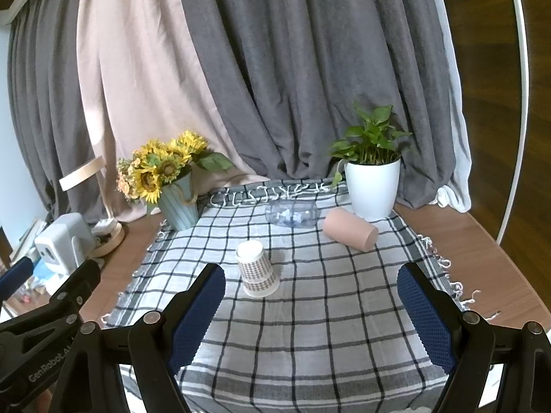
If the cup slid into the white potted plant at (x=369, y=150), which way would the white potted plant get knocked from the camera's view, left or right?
right

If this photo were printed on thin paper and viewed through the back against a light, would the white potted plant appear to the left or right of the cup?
left

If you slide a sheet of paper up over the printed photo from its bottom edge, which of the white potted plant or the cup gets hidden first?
the cup

